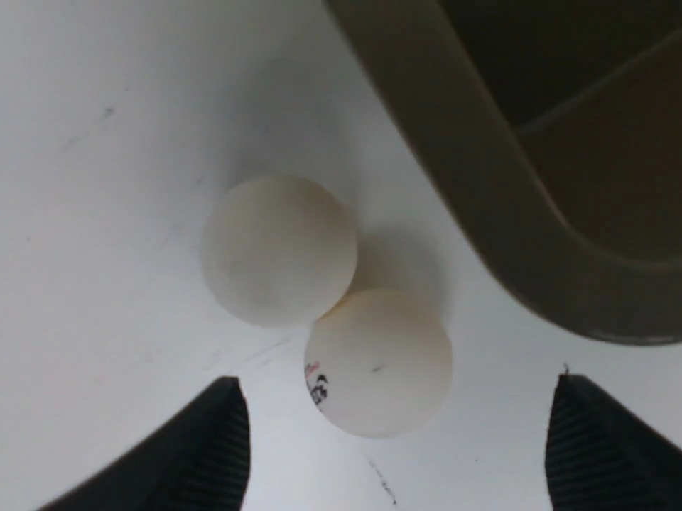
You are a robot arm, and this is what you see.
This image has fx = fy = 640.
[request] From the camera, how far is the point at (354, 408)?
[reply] 16.3 cm
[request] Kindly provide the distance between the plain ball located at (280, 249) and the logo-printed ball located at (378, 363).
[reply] 3.8 cm
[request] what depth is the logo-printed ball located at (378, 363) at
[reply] 16.2 cm
